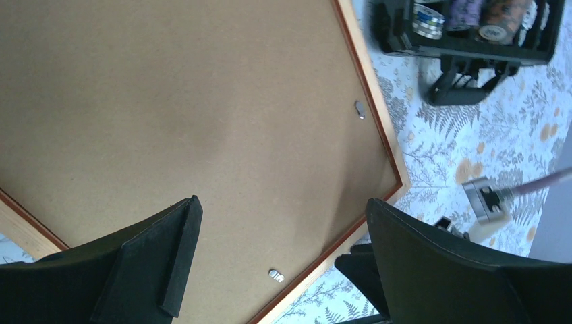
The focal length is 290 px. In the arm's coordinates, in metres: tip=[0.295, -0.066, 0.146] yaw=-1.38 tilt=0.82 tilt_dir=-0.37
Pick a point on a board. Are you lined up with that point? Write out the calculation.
Board: at (173, 101)
Where the gripper would land, going straight down: (211, 160)
Error right in the picture ≈ -0.029 m
Error up in the picture ≈ 0.051 m
Picture right, in the arm's axes = (cos(yaw), sin(yaw)) = (cos(-1.38), sin(-1.38)) = (0.190, -0.982)
Picture up, in the arm's axes = (-sin(yaw), cos(yaw)) = (0.982, 0.190)
Move = error right * picture right + error up * picture up = -0.029 * (0.190, -0.982) + 0.051 * (0.982, 0.190) = (0.045, 0.038) m
Goal = tip + move = (0.295, -0.066) + (0.045, 0.038) = (0.340, -0.028) m
Length of the move = sqrt(0.045^2 + 0.038^2) = 0.059 m
Lined up (within 0.02 m)? 0.059 >= 0.02, so no
